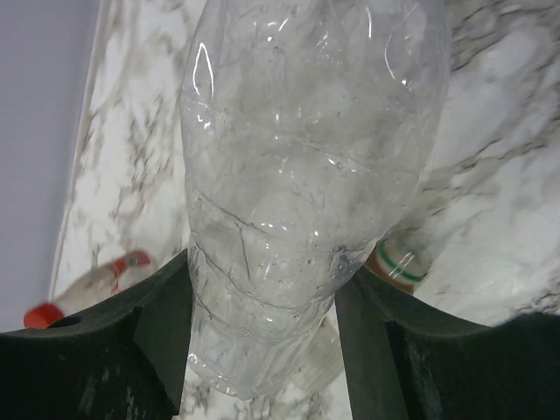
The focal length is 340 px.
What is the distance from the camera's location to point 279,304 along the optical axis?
0.13 meters

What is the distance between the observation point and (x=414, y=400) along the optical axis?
0.06m

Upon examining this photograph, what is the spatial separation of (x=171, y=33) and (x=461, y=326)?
377 millimetres

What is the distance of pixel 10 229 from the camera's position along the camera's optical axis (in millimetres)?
490

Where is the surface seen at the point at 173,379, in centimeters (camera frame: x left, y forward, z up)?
(3.3, 10.2, -5.0)

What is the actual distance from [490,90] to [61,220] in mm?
594

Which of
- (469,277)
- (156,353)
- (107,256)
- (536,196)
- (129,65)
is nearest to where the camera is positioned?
(156,353)

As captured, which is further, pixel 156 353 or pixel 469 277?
pixel 469 277

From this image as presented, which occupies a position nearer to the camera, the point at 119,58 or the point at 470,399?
the point at 470,399

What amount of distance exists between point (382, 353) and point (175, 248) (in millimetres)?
383

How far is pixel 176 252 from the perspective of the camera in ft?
1.40

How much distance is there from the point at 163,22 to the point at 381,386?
0.39 meters

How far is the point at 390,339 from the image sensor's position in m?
0.07

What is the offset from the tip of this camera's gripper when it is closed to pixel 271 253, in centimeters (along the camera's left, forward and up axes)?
(-0.2, -2.6, 0.5)

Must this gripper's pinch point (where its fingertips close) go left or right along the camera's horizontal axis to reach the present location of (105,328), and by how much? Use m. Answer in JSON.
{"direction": "left", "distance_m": 0.030}

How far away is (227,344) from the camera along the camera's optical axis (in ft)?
0.46

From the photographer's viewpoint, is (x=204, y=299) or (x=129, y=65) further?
(x=129, y=65)

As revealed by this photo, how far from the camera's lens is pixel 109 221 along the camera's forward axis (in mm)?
478

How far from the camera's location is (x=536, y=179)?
0.23 meters

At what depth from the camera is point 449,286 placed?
277 mm

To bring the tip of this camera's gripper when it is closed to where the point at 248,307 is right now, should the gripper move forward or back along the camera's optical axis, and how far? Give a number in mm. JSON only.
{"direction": "back", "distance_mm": 21}

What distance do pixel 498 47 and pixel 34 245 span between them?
647 mm

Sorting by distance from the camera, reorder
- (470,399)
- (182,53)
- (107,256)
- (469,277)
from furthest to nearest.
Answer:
(107,256), (182,53), (469,277), (470,399)

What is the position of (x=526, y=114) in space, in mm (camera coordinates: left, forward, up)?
(-162, 225, 65)

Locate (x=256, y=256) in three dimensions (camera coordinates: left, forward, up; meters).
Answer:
(0.009, 0.124, -0.016)

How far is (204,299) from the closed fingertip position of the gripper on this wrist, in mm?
32

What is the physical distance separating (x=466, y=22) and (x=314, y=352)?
31.8cm
